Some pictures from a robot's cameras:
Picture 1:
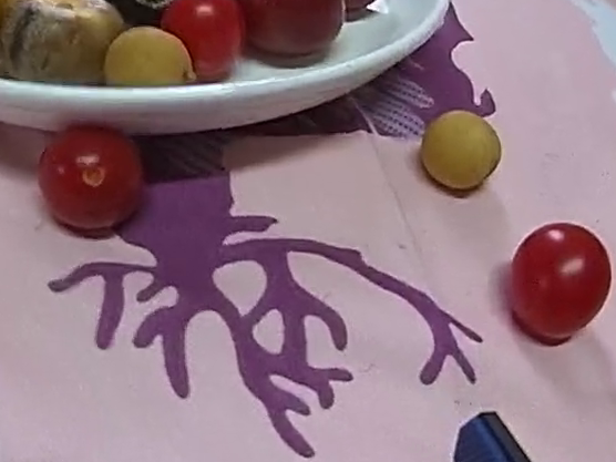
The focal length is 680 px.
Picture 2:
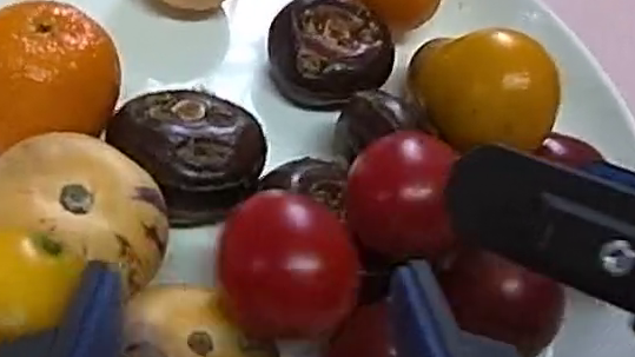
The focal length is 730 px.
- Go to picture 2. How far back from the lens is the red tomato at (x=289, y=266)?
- Maybe 144 mm.
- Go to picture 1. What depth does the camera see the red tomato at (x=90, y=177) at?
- I'd estimate 176 mm.
